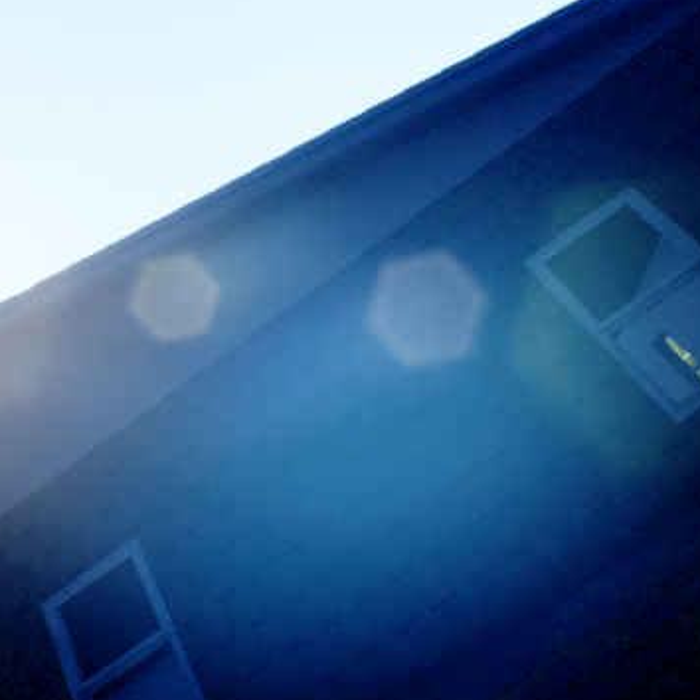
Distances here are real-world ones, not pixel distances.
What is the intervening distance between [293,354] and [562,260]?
409 cm

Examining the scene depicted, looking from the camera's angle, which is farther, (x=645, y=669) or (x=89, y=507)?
(x=89, y=507)

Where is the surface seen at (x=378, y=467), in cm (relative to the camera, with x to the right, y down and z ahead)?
(20, 91, 510)

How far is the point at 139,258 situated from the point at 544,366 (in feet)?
11.8

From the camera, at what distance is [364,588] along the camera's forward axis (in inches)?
192

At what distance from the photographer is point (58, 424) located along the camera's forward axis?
233 inches

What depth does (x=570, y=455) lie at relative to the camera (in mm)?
4812

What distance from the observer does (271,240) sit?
5.93 meters

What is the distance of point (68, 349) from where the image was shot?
6.14 meters

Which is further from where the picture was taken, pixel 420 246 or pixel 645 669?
pixel 420 246

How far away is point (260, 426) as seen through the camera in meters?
5.43

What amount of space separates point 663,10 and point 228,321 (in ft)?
15.4

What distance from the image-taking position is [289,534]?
16.8ft

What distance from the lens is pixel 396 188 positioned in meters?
5.77

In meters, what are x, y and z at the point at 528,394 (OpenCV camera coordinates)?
(1.33, 0.32, 5.00)

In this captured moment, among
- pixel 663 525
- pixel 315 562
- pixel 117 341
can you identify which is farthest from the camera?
pixel 117 341

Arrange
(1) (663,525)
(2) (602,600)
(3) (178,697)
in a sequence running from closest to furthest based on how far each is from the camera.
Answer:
(2) (602,600), (1) (663,525), (3) (178,697)

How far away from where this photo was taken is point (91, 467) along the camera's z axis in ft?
18.7

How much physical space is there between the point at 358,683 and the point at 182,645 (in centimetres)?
142

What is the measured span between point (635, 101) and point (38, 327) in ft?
19.5

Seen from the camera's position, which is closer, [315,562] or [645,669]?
[645,669]

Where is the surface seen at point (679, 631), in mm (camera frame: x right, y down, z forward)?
(1484, 1275, 3188)

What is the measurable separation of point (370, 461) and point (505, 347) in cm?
139
